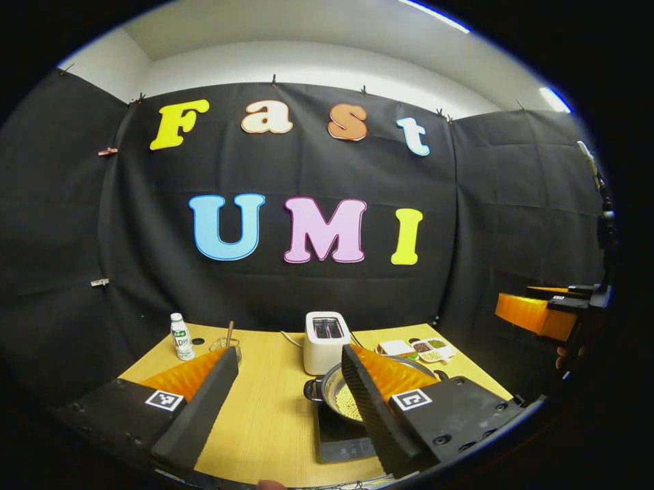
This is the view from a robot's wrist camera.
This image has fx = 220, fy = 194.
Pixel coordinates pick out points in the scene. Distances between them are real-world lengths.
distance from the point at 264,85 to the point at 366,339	143 centimeters
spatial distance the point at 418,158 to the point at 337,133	45 centimeters
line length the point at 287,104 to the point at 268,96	11 centimeters
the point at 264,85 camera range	80 centimeters
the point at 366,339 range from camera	80 centimeters
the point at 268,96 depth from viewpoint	82 centimeters
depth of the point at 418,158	101 centimeters
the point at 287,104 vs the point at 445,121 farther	the point at 445,121
